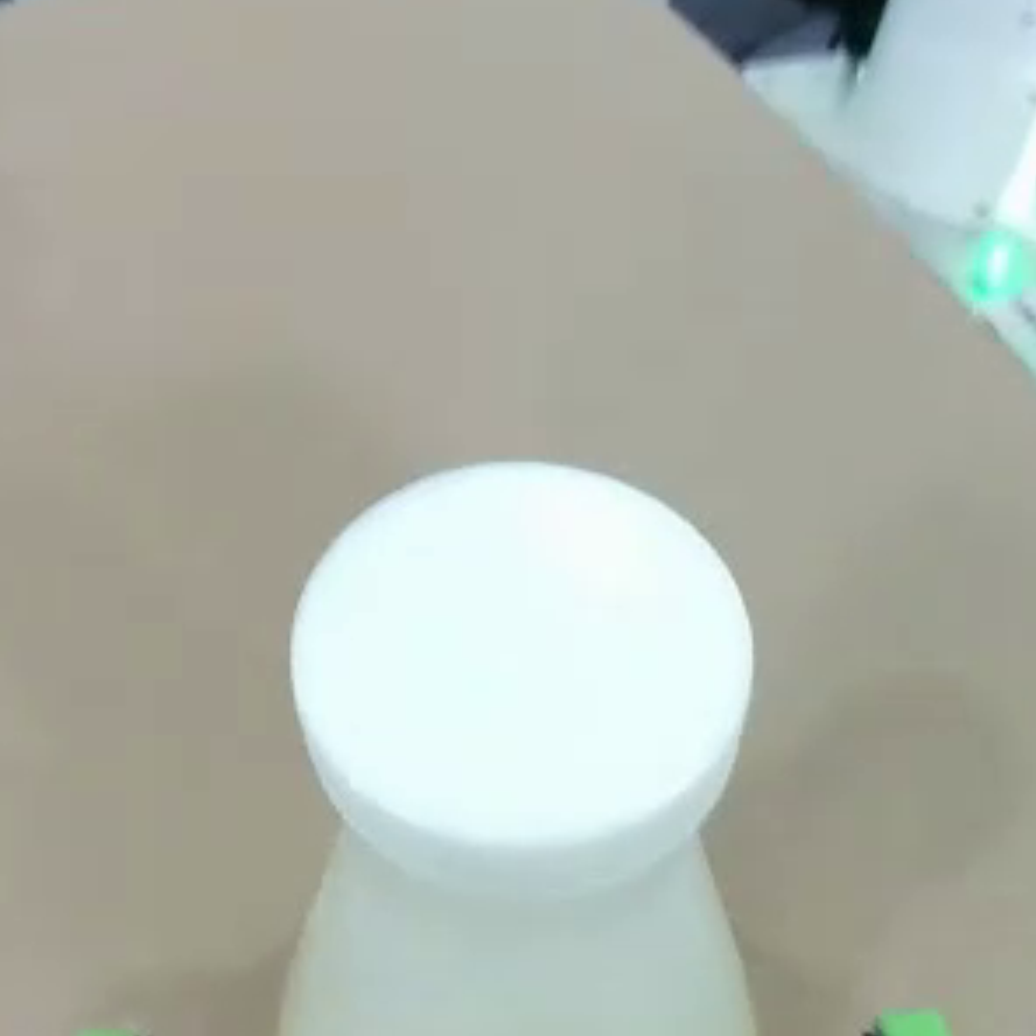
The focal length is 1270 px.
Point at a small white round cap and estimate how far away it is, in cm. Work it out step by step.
Position in the image: (523, 642)
Opposite edges: (295, 677), (750, 677)
Apparent span = 750 - 295 = 455 px
Physical span ~ 4.8 cm
Distance = focal length * physical span / apparent span = 1270 * 4.8 / 455 = 13.4 cm
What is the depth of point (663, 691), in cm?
13.1
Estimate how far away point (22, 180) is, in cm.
46.0
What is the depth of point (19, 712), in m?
0.328
